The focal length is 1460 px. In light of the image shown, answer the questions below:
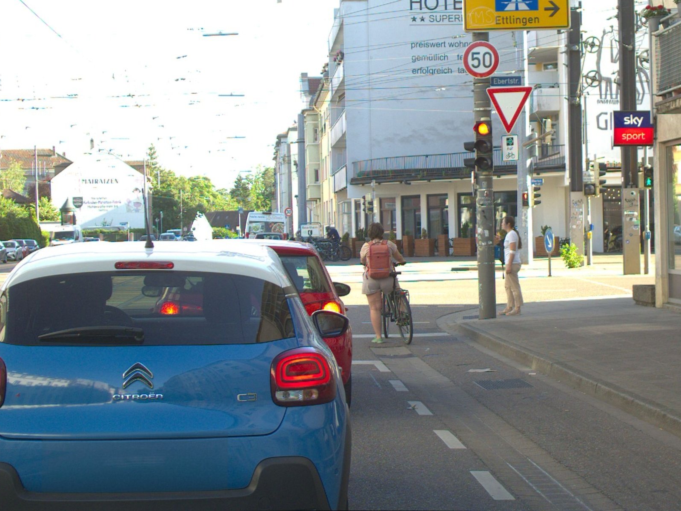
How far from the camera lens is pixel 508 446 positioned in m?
10.7

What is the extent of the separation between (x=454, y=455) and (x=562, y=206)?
58.1 m

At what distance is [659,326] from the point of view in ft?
63.6

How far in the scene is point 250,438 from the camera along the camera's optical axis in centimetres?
562

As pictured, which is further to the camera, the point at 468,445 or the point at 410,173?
the point at 410,173

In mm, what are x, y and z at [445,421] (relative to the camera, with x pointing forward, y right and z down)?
(12005, 863, 1358)

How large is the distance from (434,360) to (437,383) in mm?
2680

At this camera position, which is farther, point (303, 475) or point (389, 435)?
point (389, 435)

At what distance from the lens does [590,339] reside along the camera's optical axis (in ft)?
58.6

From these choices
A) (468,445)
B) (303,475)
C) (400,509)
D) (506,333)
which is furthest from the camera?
(506,333)

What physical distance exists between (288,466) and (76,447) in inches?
32.0

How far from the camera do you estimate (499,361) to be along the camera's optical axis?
56.3 feet

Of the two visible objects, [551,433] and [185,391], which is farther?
[551,433]

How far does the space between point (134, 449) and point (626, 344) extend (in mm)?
12174

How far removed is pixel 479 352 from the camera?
60.9 ft

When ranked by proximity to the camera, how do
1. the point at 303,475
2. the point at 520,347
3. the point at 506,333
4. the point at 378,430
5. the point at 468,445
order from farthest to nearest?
the point at 506,333
the point at 520,347
the point at 378,430
the point at 468,445
the point at 303,475

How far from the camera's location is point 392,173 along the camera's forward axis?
73863 millimetres

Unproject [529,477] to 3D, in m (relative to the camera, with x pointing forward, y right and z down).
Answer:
(9.33, 1.21, 1.41)

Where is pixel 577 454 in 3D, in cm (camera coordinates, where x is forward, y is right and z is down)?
(1002, 163, 136)

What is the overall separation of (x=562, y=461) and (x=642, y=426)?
173 centimetres

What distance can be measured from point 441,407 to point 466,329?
9.29m

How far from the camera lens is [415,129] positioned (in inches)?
2910

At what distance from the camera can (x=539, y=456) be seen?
10197mm
